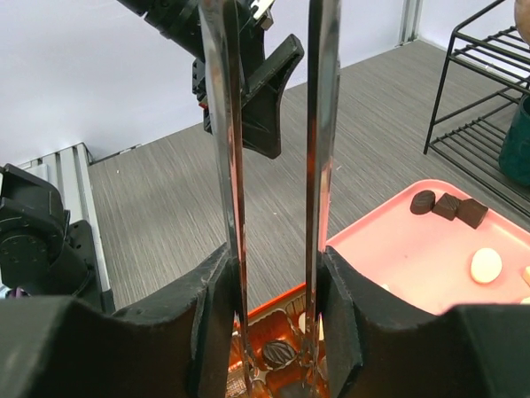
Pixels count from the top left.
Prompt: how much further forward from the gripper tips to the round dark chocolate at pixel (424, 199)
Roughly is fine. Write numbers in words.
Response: One hundred ninety-seven millimetres

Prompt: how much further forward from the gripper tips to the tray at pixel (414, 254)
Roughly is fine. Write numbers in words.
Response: One hundred twenty-eight millimetres

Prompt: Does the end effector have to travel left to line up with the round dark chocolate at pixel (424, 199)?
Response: No

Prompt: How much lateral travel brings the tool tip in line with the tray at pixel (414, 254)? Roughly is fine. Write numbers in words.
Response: One hundred forty-five millimetres right

